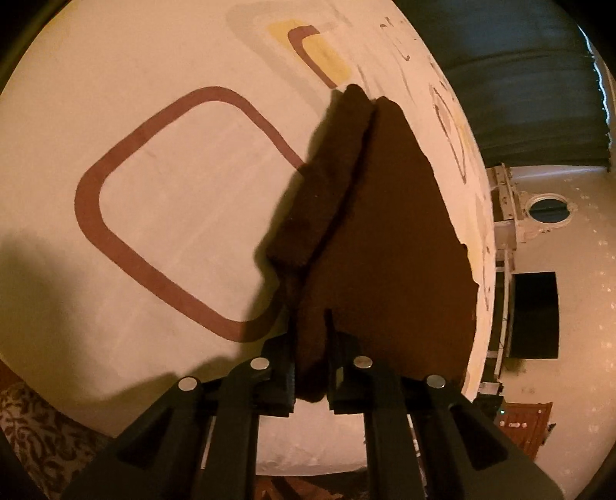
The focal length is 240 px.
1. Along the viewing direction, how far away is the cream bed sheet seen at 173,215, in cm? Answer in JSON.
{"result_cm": 7.7}
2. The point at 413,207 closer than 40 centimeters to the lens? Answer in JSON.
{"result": true}
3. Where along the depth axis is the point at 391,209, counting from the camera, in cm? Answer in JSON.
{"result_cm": 16.6}
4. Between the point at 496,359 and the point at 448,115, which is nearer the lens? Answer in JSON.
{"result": "point at 448,115"}
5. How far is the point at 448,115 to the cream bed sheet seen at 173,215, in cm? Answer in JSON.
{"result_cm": 74.3}
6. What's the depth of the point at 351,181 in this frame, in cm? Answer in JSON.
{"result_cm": 13.9}
